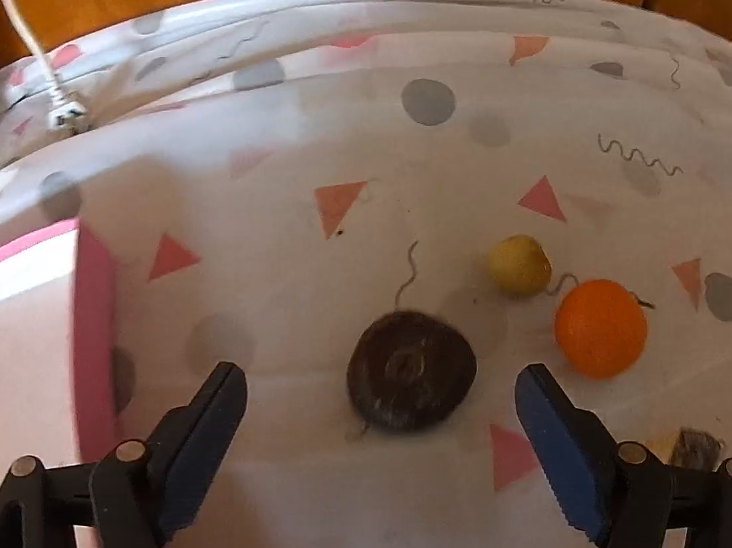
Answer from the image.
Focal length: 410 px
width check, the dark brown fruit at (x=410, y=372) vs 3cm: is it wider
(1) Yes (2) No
(1) Yes
